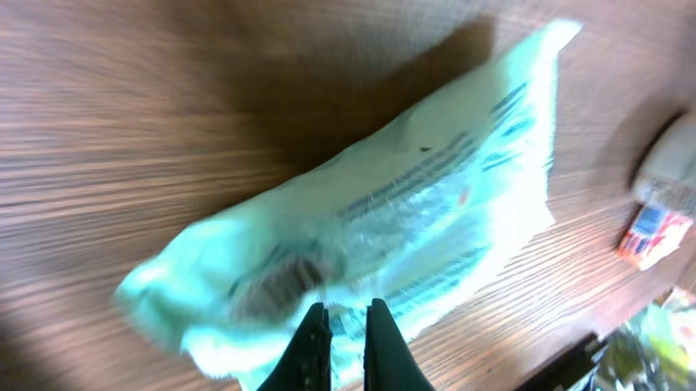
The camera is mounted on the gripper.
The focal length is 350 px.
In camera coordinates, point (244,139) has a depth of 8 cm.
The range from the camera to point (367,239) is 9 cm.
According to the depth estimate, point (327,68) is 8 cm from the camera.
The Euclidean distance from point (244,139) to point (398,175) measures 4 cm.
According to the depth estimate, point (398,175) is 9 cm from the camera.
